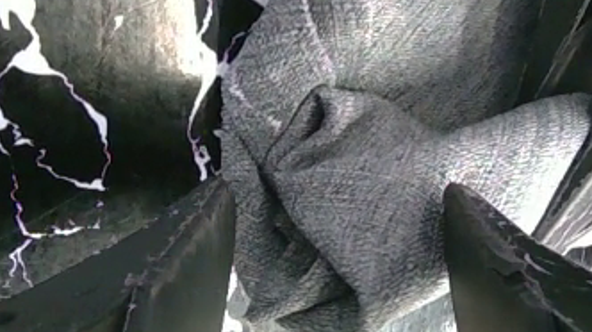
Report fingertip-to-cloth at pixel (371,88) range. Answer in a sentence. The fingertips are 0.042 meters from the cloth.
